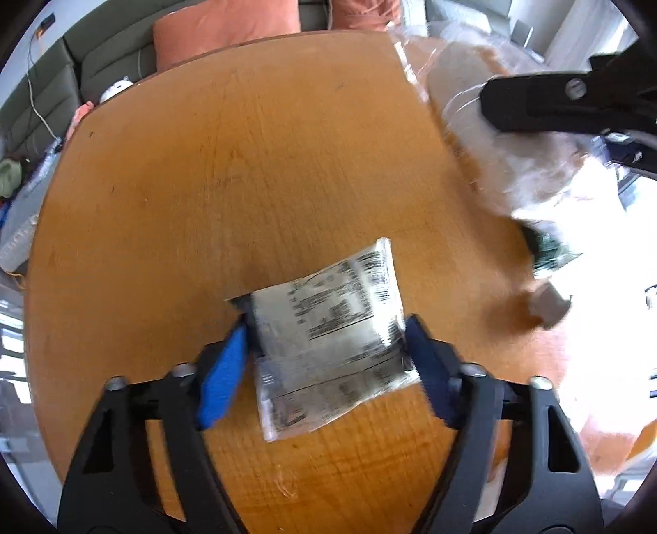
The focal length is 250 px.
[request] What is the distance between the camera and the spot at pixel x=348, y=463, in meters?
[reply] 0.097 m
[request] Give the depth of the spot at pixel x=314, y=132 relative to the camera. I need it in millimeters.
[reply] 167 mm
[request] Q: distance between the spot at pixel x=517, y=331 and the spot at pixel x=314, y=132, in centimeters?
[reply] 19.3 cm
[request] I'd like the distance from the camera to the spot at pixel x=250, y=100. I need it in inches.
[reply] 7.1 in
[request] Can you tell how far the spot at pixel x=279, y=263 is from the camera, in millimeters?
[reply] 132 mm
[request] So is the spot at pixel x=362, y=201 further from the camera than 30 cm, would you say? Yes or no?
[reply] No
